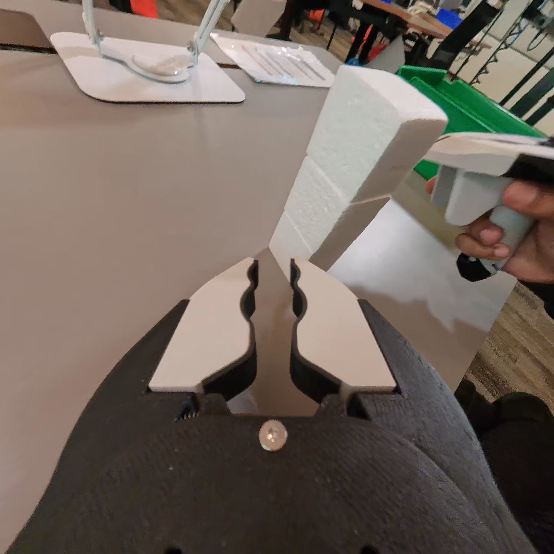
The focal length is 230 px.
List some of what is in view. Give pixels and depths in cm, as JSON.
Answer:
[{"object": "grey worktop", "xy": [119, 186], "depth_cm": 22.0}]

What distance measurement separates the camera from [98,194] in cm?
20.9

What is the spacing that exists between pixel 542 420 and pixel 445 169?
0.314 meters

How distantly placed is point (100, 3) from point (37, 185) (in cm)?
323.0

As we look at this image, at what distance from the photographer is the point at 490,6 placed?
6.739 ft

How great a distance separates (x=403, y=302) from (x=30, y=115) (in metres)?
0.428

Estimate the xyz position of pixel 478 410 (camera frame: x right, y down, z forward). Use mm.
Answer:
(239, 158, 276)

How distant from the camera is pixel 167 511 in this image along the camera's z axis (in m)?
0.040

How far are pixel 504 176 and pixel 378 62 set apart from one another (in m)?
3.337

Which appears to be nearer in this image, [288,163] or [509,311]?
[288,163]

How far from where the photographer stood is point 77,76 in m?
0.280

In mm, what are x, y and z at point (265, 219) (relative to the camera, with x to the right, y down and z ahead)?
(-13, -63, 255)

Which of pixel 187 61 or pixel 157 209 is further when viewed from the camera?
pixel 187 61

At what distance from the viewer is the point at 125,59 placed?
322mm

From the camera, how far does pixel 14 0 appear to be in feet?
1.093

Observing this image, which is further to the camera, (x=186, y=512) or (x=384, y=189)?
(x=384, y=189)

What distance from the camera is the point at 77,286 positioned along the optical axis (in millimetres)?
164

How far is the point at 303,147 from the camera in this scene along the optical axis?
14.18 inches
